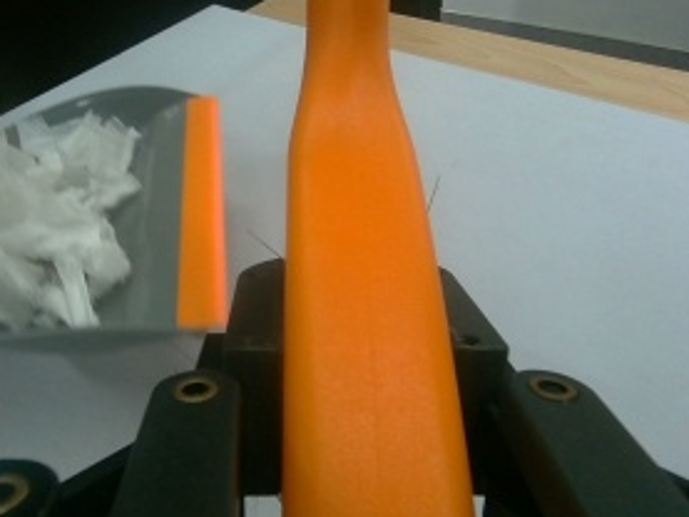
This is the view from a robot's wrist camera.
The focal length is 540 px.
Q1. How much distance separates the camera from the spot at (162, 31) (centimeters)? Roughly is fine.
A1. Around 56cm.

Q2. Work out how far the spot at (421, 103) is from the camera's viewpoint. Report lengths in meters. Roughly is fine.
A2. About 0.39m from the camera.

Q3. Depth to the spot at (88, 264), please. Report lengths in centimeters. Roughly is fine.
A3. Roughly 19cm from the viewpoint.

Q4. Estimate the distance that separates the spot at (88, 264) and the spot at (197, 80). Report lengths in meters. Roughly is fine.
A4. I'd say 0.30m.

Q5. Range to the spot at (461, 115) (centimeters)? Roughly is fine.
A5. I'd estimate 37cm.

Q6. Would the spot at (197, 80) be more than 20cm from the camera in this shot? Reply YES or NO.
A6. YES.

